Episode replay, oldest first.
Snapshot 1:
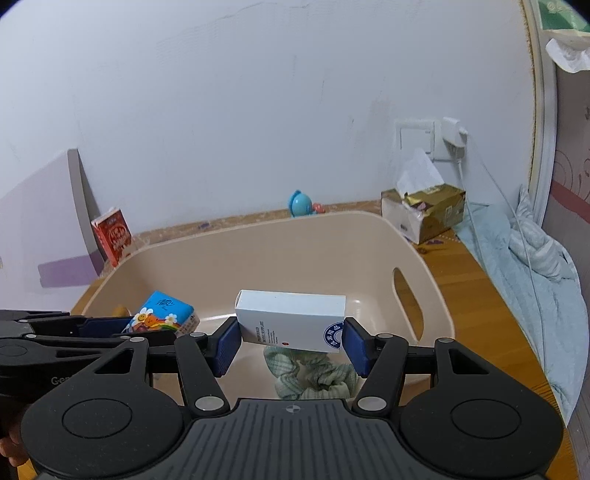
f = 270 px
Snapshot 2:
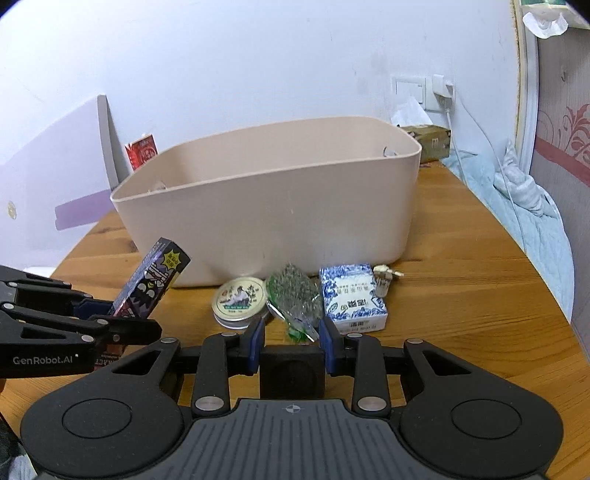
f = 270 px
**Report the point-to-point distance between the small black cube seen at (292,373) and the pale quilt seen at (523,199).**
609 mm

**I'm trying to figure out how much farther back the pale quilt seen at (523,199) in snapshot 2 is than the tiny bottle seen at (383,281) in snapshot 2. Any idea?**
206 mm

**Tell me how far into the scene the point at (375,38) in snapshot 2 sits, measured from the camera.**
464 mm

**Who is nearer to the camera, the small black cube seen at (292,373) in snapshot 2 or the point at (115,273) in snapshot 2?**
The small black cube seen at (292,373) in snapshot 2

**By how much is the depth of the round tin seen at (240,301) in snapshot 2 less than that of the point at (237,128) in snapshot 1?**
283 mm

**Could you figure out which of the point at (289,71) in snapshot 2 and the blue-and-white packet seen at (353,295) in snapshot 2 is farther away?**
The point at (289,71) in snapshot 2

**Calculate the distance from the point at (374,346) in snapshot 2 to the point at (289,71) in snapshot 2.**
655 mm

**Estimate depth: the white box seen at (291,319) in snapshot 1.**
128 mm

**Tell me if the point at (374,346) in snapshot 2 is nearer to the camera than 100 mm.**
Yep

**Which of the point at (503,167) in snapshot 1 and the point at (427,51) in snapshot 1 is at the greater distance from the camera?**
The point at (503,167) in snapshot 1

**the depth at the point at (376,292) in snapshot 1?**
296 mm

